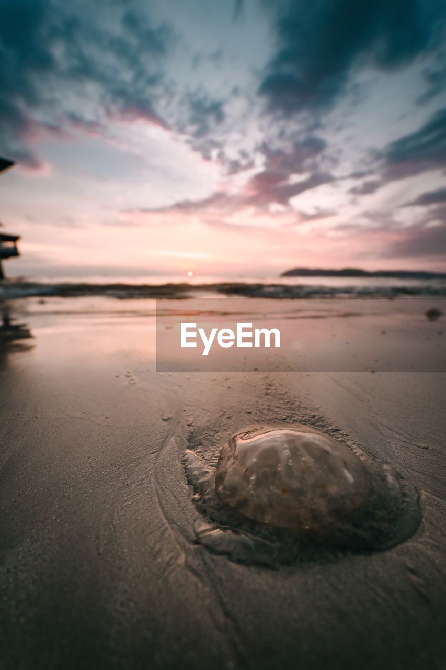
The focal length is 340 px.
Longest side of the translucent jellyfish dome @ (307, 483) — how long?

24.0 cm

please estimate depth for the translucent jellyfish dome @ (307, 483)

37.9 cm

